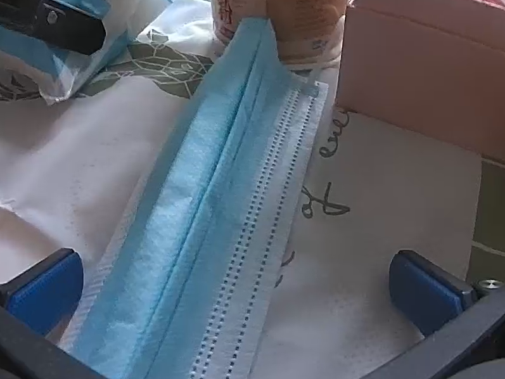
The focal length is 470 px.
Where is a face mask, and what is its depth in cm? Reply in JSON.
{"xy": [176, 312], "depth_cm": 13.8}
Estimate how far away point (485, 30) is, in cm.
15.3
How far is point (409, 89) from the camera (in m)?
0.184
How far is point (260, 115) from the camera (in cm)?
19.4
